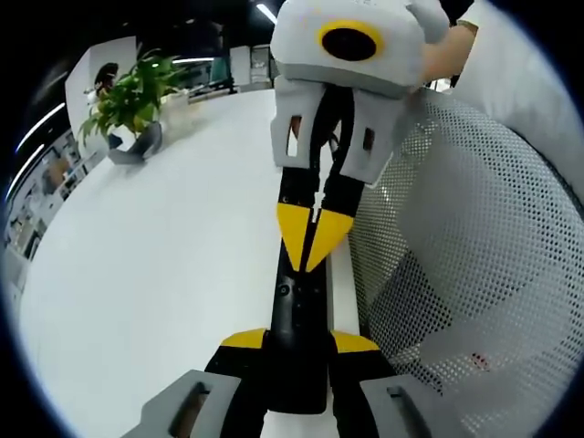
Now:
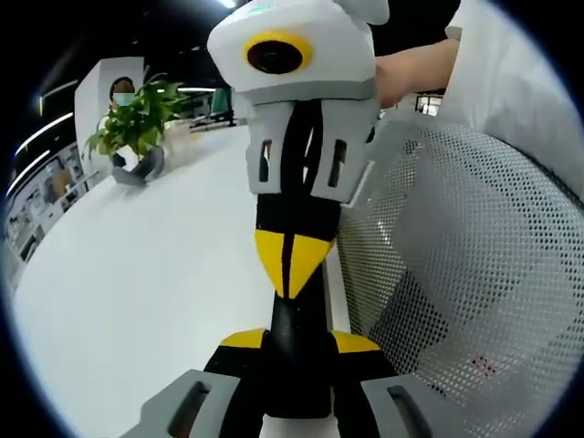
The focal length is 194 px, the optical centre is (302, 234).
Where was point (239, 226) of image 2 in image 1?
[243, 204]
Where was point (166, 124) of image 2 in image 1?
[162, 99]
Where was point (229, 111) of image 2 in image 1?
[229, 79]
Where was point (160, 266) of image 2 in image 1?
[164, 249]
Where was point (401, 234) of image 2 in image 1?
[408, 215]
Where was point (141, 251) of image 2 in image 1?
[144, 234]
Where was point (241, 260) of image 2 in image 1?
[245, 238]
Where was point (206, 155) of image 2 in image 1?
[206, 125]
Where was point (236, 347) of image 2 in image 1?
on the gripper
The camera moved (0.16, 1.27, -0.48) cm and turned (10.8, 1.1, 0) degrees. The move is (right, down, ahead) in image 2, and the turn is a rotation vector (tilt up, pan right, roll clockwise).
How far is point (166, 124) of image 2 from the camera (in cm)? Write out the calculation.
Same point in image 1: (162, 99)
Lens distortion: too large to triangulate
Depth by eye ~ 37.5 cm
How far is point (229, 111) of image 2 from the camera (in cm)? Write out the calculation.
Same point in image 1: (229, 79)
Lens distortion: too large to triangulate
Depth by eye ~ 135.3 cm
